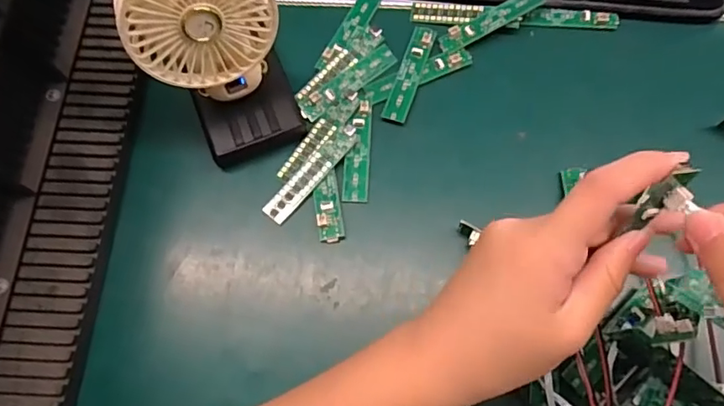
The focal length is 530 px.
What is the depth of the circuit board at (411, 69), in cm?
40.0
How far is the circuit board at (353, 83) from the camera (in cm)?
40.1
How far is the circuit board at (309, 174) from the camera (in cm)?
37.4
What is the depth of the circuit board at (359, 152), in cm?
38.1
